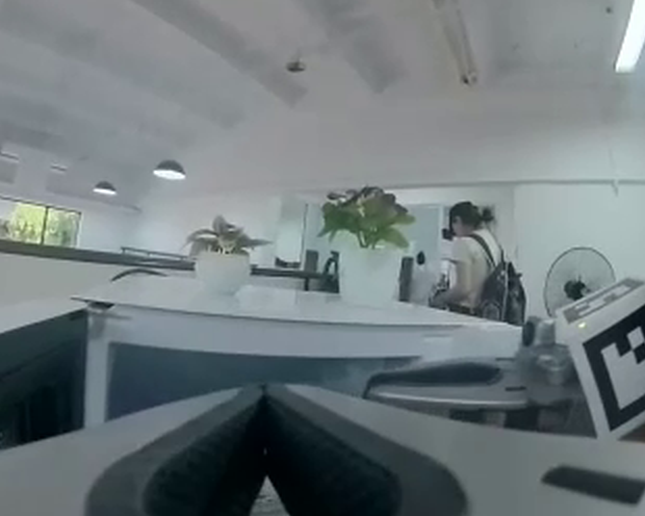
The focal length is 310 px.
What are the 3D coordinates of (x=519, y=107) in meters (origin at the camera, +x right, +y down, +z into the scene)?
(2.324, -1.645, 3.195)

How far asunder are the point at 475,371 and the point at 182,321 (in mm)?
220

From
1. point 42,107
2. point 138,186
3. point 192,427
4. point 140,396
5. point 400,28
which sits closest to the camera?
point 192,427

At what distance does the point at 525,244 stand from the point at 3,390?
3913 millimetres

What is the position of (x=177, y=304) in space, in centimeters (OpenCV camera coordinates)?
(-11.1, 3.9, 22.8)

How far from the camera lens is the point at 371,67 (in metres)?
3.470

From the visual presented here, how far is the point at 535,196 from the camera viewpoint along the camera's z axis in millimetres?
3172

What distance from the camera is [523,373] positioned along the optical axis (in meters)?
0.195

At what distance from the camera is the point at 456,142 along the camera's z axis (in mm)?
3550

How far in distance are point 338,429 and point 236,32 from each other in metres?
3.938

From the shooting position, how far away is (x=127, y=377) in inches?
8.14

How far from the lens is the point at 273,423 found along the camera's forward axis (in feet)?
0.327

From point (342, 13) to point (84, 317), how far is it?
3.532m

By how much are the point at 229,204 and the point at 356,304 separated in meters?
4.770

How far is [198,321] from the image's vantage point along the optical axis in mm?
216

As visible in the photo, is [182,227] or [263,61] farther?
[182,227]

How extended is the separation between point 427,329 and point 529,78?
4.219 metres

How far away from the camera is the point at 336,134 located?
166.13 inches

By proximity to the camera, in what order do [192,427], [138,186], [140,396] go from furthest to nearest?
[138,186] > [140,396] > [192,427]

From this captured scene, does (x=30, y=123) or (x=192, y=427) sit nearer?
(x=192, y=427)

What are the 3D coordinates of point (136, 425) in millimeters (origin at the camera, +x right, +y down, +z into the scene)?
(-48, 47, 70)

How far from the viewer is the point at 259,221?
4.714 m
